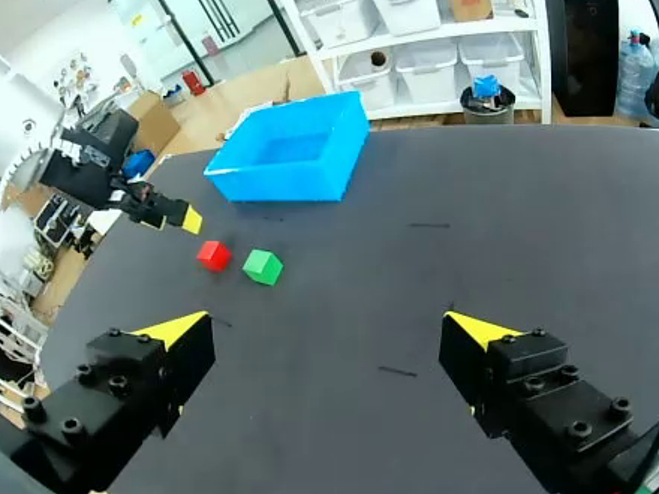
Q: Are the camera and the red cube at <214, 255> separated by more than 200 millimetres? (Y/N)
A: Y
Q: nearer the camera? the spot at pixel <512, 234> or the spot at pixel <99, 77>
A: the spot at pixel <512, 234>
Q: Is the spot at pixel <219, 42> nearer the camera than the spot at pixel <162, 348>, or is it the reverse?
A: the spot at pixel <162, 348>
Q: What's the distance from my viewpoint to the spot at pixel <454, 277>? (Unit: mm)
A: 289 millimetres
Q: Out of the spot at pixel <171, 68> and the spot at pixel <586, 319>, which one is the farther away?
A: the spot at pixel <171, 68>
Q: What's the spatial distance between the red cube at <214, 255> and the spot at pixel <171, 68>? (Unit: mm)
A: 4897 millimetres
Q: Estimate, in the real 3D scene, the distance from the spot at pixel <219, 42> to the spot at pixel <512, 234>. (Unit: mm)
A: 4367 millimetres
